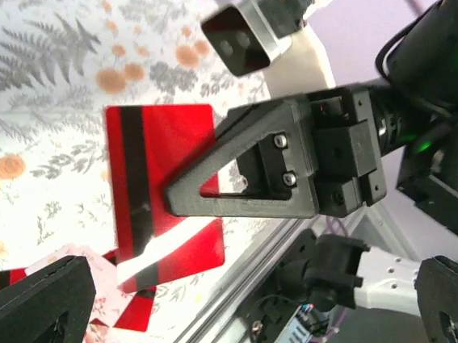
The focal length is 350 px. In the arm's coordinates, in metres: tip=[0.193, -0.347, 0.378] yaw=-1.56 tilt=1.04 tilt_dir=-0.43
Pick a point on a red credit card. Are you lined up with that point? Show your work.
Red credit card: at (161, 135)
Where the gripper would land, going straight down: (143, 294)
Error right in the image ≈ -0.009 m, after correcting for the viewing angle (in raw pixels, the point is right of the landing spot)
Error up in the image ≈ 0.069 m
Image right, in the arm's axes = (cos(yaw), sin(yaw)) = (cos(-1.56), sin(-1.56)) = (0.011, -1.000)
Image up, in the arm's axes = (-sin(yaw), cos(yaw)) = (1.000, 0.011)
Move = error right × image right + error up × image up = -0.009 × (0.011, -1.000) + 0.069 × (1.000, 0.011) = (0.069, 0.010) m
New position = tip + move = (0.193, -0.347) + (0.069, 0.010) = (0.262, -0.337) m
Length of the move = √(0.069² + 0.010²) = 0.070 m
Lined up (within 0.02 m)? 0.070 ≥ 0.02, so no
